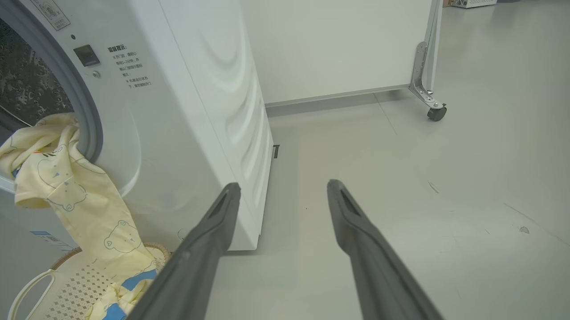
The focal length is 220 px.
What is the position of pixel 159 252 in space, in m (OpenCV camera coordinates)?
(-0.245, 0.183, 0.425)

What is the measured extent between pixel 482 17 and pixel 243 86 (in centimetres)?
201.9

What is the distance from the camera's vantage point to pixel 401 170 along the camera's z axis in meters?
0.64

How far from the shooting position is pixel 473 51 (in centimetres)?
113.0

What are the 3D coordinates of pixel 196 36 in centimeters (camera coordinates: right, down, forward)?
(-12.5, -17.2, 30.5)

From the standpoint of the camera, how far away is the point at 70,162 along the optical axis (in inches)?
13.31

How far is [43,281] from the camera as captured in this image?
16.29 inches

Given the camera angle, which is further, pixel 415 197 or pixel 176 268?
pixel 415 197

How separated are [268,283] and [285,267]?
0.05m

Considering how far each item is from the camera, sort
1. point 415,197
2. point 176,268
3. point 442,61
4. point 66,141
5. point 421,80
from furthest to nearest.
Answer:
point 442,61
point 421,80
point 415,197
point 66,141
point 176,268

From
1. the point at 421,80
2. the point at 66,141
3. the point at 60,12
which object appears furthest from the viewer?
the point at 421,80

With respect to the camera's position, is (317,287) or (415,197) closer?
(317,287)

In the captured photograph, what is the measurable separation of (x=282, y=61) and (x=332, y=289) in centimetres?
71.2

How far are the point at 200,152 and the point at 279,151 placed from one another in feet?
1.61

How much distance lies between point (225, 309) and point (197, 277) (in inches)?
19.24

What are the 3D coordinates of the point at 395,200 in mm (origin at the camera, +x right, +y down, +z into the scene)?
(287, 107, 570)

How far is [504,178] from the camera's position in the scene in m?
0.56

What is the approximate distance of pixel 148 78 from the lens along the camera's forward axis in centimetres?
24.2

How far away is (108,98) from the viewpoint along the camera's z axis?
0.924 feet

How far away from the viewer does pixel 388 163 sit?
0.67 metres

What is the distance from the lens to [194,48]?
0.988 feet

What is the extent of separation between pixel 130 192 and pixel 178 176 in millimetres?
110

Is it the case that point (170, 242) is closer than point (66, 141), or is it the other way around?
point (66, 141)
